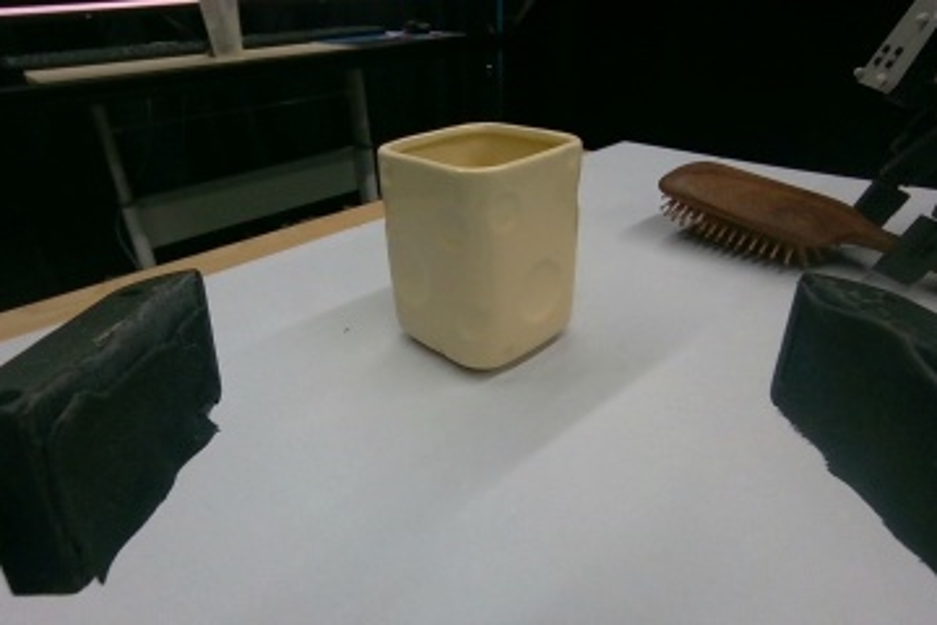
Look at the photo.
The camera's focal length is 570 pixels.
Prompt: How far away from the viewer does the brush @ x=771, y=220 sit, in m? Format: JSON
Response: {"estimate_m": 0.380}

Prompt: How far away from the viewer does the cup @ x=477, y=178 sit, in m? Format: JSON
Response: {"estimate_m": 0.240}

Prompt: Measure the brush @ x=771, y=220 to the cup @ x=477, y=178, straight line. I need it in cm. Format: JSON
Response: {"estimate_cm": 24.7}

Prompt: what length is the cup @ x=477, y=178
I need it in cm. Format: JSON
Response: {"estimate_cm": 13.9}

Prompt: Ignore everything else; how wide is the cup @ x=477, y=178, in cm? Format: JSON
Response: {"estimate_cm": 9.7}

